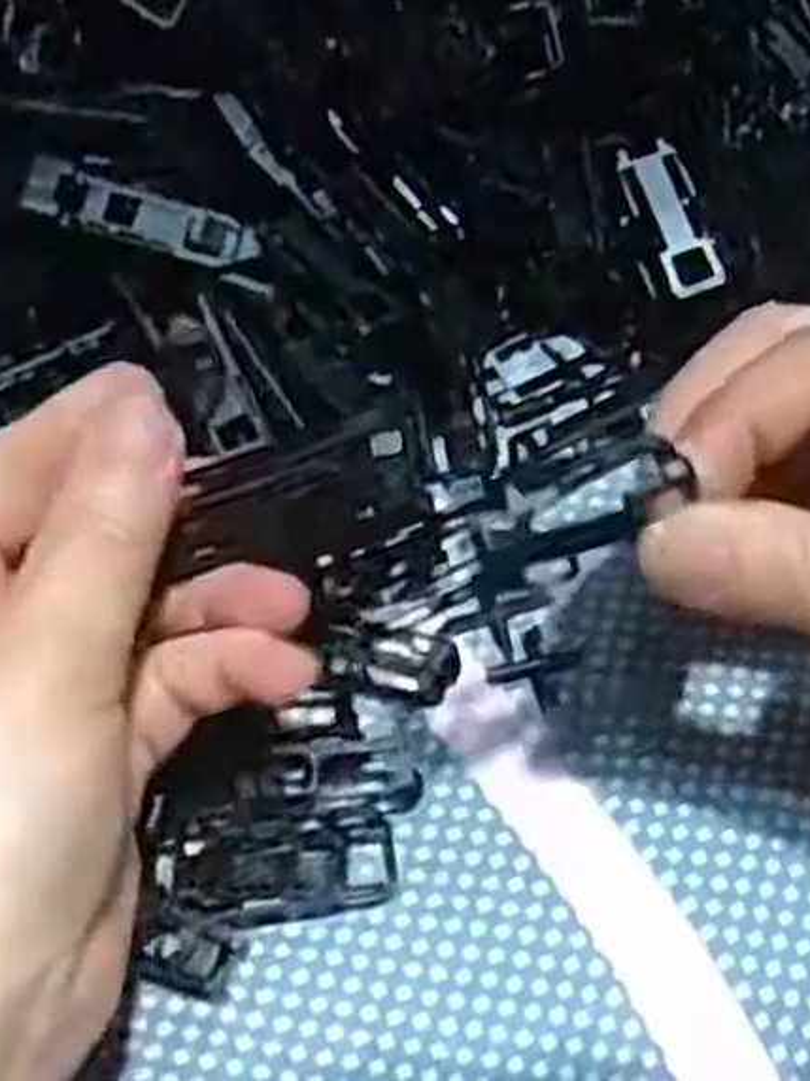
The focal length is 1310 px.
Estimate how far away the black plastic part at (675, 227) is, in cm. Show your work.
Opposite edges: (657, 139), (714, 289)
True size: about 3.9 cm
Size in pixels = sqrt((714 - 657)^2 + (289 - 139)^2) = 160 px
Depth = focal length * true size / size in pixels = 1310 * 3.9 / 160 = 31.9 cm
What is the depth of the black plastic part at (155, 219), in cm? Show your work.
Opposite edges: (26, 179), (257, 256)
True size: about 5.6 cm
Size in pixels = sqrt((257 - 26)^2 + (256 - 179)^2) = 243 px
Depth = focal length * true size / size in pixels = 1310 * 5.6 / 243 = 30.2 cm
